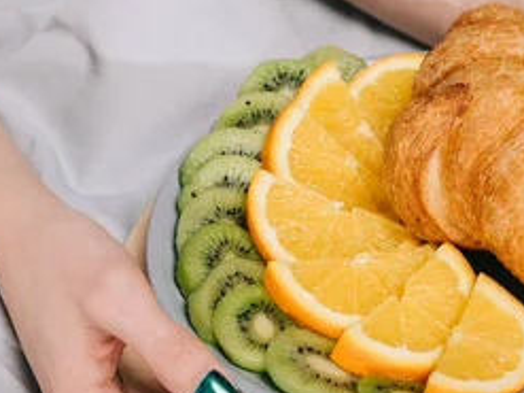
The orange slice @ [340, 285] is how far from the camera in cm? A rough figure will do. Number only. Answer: 79
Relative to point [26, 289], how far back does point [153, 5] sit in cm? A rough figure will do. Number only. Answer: 17
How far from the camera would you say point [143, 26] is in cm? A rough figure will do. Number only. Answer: 96
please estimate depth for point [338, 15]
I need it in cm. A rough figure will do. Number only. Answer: 104
